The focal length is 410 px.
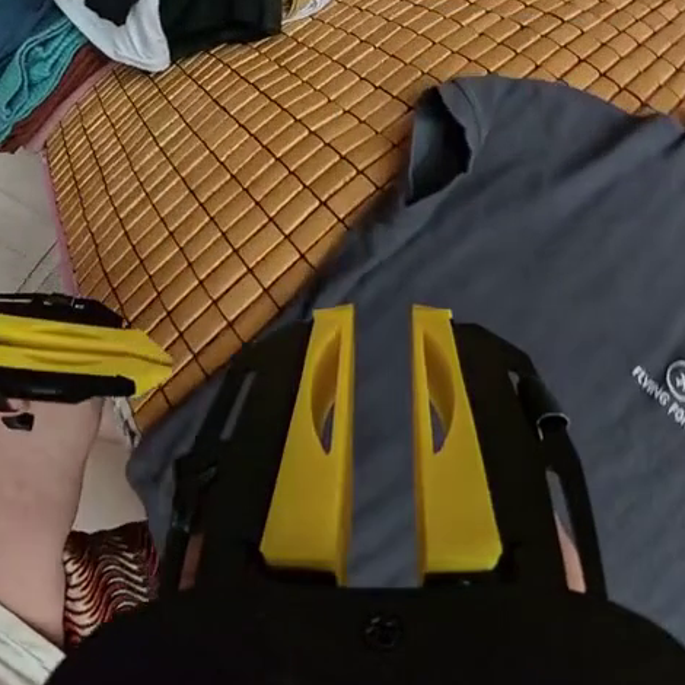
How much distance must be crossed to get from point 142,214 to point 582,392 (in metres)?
0.415

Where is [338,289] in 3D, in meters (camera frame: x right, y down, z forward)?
(-0.003, -0.038, 0.289)

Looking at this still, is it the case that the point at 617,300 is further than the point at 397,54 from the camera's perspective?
No

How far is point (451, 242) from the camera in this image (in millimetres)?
276

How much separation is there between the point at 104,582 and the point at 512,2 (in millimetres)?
739

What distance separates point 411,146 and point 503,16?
0.204 meters

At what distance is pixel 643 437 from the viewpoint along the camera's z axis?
21.0cm

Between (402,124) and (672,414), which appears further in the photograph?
(402,124)

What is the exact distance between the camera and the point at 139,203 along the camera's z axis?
0.385m

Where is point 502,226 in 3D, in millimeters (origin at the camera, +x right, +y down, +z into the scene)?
(113, -82, 268)

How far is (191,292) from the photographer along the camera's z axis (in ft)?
1.092

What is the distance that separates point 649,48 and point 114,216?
582 millimetres

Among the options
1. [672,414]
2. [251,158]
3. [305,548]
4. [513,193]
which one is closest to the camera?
[305,548]

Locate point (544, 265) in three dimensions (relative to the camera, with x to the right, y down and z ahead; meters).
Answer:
(0.138, -0.051, 0.253)

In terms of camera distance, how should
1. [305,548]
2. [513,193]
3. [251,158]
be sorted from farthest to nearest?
1. [251,158]
2. [513,193]
3. [305,548]

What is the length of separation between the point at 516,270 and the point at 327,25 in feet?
1.169

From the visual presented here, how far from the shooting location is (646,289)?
0.751 feet

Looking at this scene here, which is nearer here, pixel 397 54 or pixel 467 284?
pixel 467 284

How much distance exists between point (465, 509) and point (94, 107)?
0.679 metres

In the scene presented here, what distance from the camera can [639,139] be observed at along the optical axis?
24.1 centimetres

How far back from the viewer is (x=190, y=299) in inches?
13.02

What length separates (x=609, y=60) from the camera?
0.267 meters

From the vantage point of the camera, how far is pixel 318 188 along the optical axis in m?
0.317
